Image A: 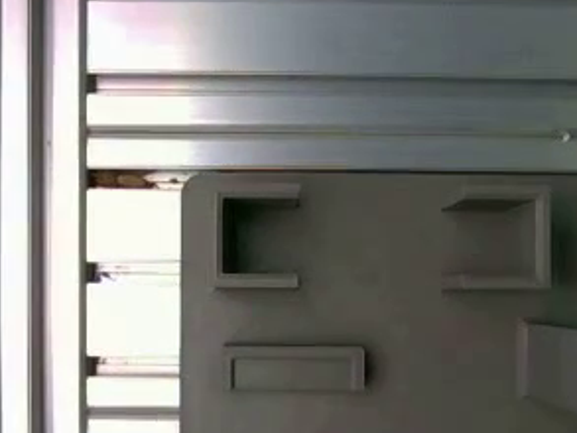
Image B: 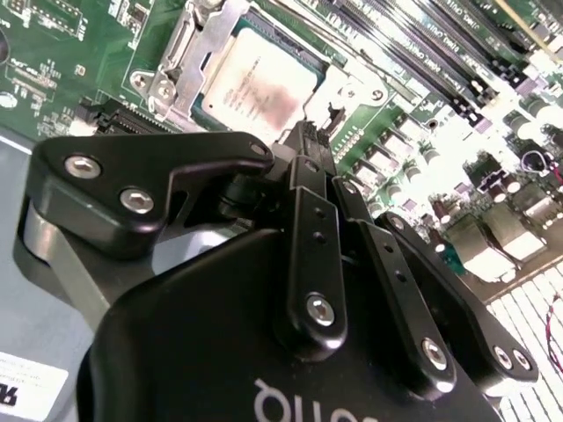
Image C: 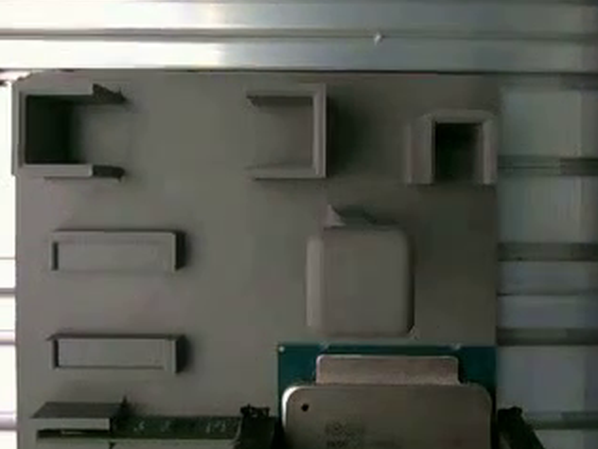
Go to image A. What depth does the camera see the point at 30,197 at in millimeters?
328 mm.
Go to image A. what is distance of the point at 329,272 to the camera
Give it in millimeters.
323 mm.
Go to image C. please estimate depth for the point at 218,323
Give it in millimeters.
344 mm.
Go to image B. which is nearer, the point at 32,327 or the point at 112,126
The point at 32,327.
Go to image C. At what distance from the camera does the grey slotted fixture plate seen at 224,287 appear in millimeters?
342 mm.
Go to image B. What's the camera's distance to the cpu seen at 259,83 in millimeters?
153 mm.
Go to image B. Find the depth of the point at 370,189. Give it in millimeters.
194 mm.
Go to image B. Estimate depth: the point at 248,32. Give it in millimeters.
141 mm.
